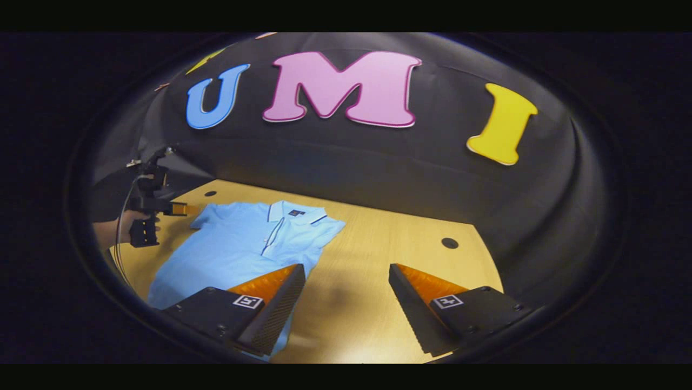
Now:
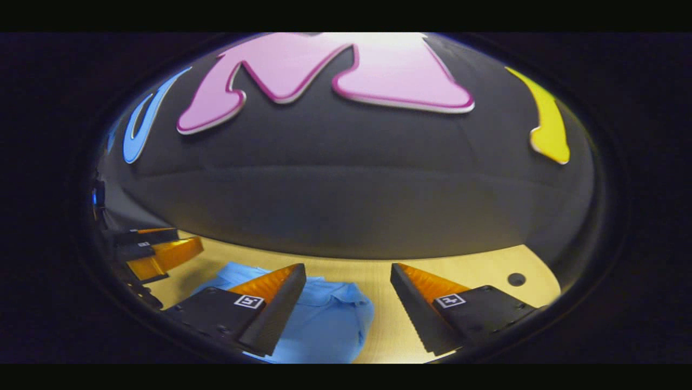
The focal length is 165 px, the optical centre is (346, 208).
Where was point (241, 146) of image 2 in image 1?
[298, 130]
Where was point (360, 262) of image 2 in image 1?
[347, 204]
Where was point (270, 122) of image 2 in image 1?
[315, 123]
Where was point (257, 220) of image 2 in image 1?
[294, 169]
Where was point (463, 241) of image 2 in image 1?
[415, 204]
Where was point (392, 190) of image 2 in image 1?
[366, 161]
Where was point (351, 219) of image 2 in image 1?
[345, 173]
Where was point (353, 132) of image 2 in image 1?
[351, 134]
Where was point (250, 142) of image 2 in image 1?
[303, 130]
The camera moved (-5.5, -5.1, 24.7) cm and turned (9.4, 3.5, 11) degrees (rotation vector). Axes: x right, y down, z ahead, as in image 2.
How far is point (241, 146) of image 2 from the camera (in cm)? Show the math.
Same point in image 1: (298, 130)
Lens distortion: too large to triangulate
Depth ≈ 17.4 cm
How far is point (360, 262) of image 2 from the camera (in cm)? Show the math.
Same point in image 1: (347, 204)
Lens distortion: too large to triangulate
Depth ≈ 33.8 cm
